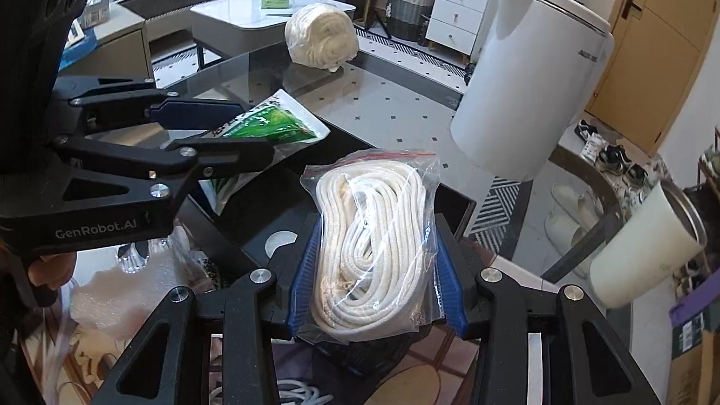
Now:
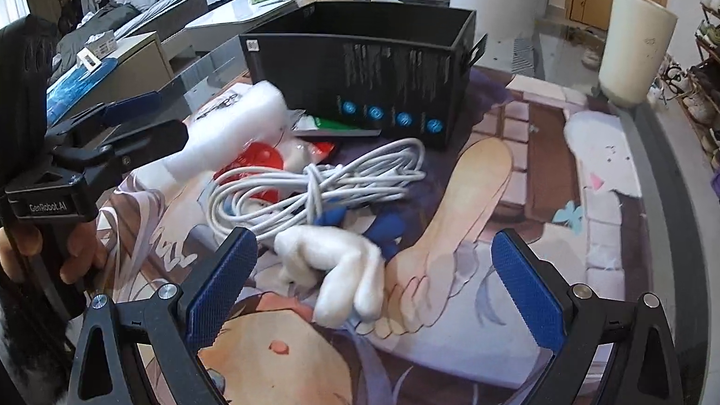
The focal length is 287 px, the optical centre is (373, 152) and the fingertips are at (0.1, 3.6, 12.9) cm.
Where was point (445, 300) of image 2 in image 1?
out of view
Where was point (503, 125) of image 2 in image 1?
[447, 350]
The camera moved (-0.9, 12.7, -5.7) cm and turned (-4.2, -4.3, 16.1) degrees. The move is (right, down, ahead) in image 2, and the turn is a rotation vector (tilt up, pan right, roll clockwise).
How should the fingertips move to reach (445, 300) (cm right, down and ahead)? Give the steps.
Same point in image 1: out of view, so can't triangulate
Depth by eye ≈ 13.1 cm
Right of the camera ≈ 3.7 cm
Down from the camera ≈ 7.7 cm
From the fingertips = (right, down, depth) - fingertips = (3.7, 7.7, 13.1) - (0.1, 3.6, 12.9) = (3.6, 4.1, 0.2) cm
Between the fingers? no
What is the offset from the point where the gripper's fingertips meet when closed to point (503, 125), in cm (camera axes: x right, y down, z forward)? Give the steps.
Same point in image 1: (447, 350)
Lens distortion: too large to triangulate
Depth by eye ≈ 22.5 cm
Right of the camera ≈ 11.0 cm
Down from the camera ≈ -2.3 cm
From the fingertips = (right, down, depth) - fingertips = (11.0, -2.3, 22.5) - (0.1, 3.6, 12.9) = (10.9, -5.9, 9.6) cm
Between the fingers? no
